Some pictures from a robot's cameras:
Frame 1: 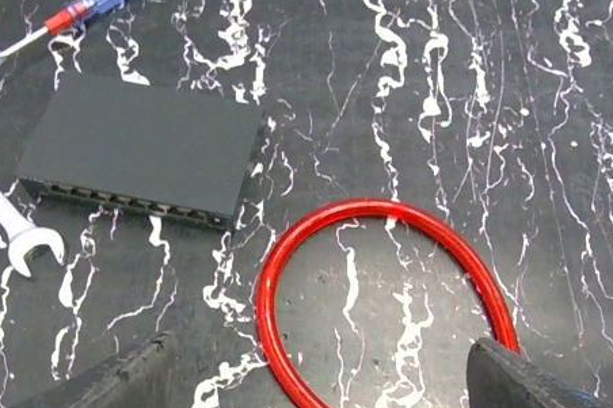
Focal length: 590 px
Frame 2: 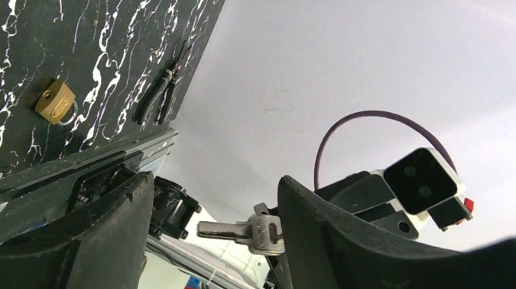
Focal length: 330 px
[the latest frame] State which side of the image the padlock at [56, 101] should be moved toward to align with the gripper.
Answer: right
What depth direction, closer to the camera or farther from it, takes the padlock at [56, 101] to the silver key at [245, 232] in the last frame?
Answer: closer
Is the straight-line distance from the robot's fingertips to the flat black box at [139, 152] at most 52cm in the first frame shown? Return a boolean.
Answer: true
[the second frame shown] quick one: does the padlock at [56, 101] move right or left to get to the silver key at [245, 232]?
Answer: right
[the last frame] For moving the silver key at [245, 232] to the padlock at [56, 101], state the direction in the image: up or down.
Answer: up
